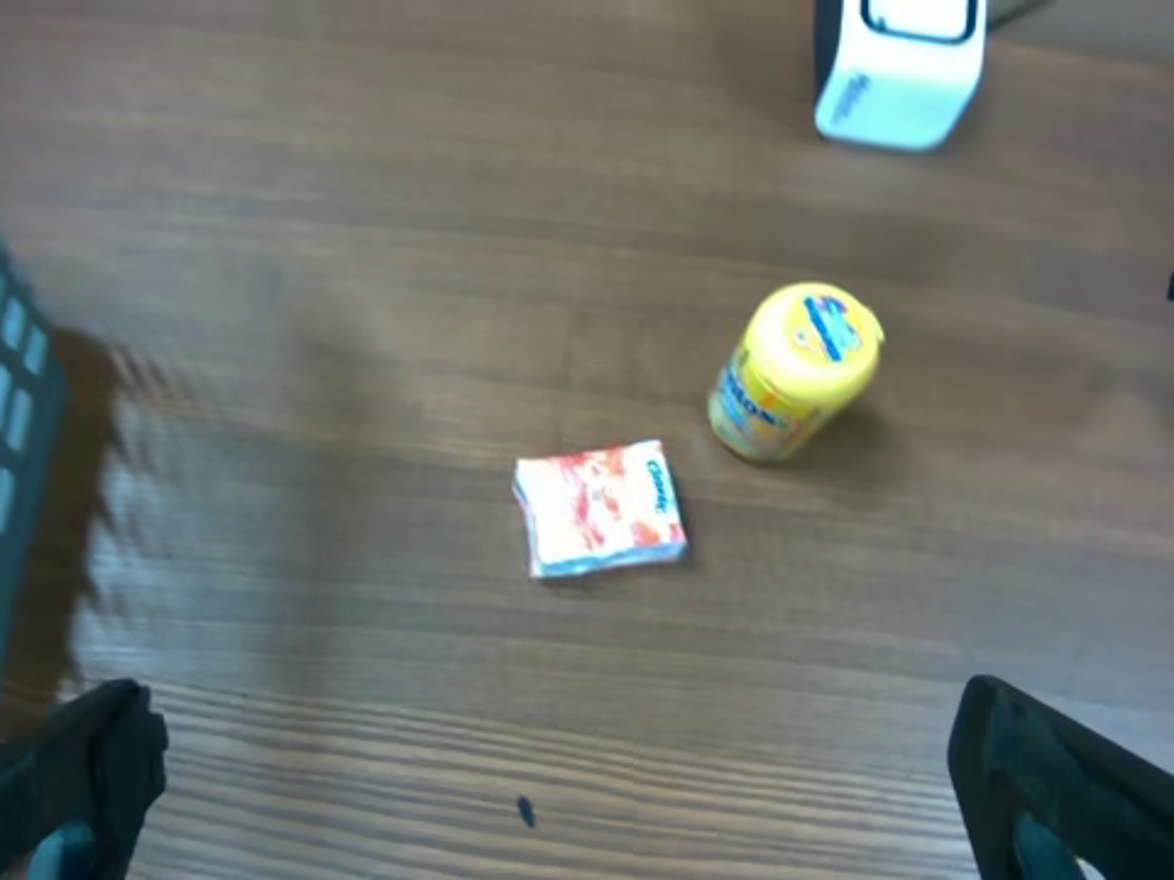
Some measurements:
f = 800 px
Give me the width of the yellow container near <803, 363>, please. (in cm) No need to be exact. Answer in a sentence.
A gripper closing on the yellow container near <803, 363> needs an opening of about 5 cm.
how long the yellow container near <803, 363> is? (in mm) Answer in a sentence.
End to end, the yellow container near <803, 363> spans about 95 mm.
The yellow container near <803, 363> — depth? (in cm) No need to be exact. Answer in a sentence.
The camera sees the yellow container near <803, 363> at a depth of 34 cm.
